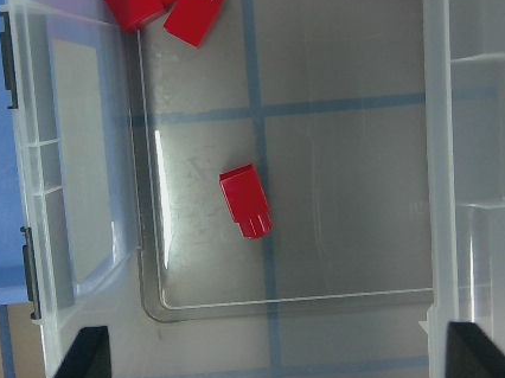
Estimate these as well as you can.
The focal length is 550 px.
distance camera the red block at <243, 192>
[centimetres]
The camera is 43.9 cm from the red block at <243, 192>.
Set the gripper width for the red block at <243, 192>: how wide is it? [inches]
The red block at <243, 192>: about 1.2 in.
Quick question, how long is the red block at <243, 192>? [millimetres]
I'd put the red block at <243, 192> at 58 mm.
